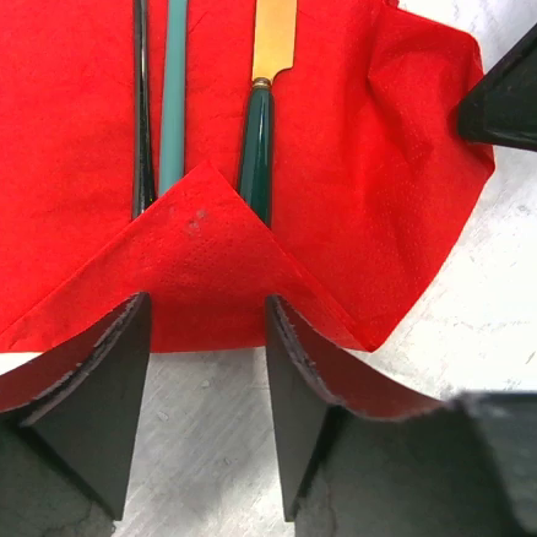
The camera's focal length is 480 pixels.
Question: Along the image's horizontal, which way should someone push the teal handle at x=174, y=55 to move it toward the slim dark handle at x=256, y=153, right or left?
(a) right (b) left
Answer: a

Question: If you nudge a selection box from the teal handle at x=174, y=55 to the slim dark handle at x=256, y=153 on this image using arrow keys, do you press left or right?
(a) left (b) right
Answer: b

